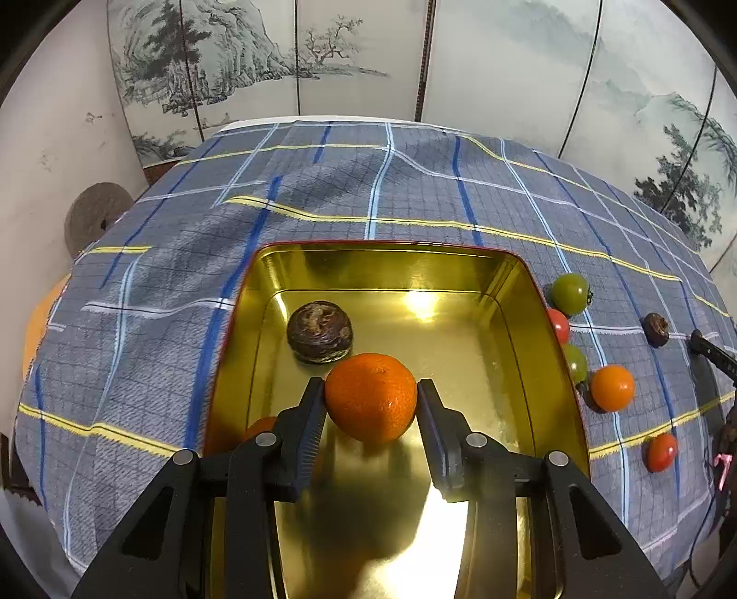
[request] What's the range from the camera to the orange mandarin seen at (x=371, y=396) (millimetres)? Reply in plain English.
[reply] The camera sees the orange mandarin seen at (x=371, y=396) at a depth of 100mm.
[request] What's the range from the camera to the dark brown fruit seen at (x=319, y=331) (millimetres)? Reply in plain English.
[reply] The camera sees the dark brown fruit seen at (x=319, y=331) at a depth of 156mm.
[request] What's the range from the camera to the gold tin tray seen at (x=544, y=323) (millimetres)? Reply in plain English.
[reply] The camera sees the gold tin tray seen at (x=544, y=323) at a depth of 144mm.
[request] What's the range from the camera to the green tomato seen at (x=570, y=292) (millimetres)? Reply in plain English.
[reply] The camera sees the green tomato seen at (x=570, y=292) at a depth of 186mm.
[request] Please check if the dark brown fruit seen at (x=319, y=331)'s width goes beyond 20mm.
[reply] Yes.
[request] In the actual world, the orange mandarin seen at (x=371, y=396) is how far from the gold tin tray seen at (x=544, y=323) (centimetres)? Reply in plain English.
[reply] The straight-line distance between the orange mandarin seen at (x=371, y=396) and the gold tin tray seen at (x=544, y=323) is 11cm.
